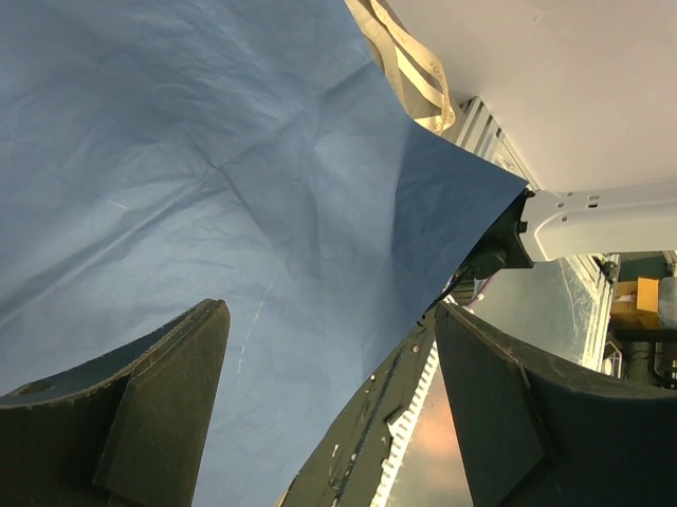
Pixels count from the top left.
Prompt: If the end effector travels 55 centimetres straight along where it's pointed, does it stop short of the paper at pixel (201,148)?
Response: no

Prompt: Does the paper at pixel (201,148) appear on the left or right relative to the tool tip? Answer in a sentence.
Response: That's left.

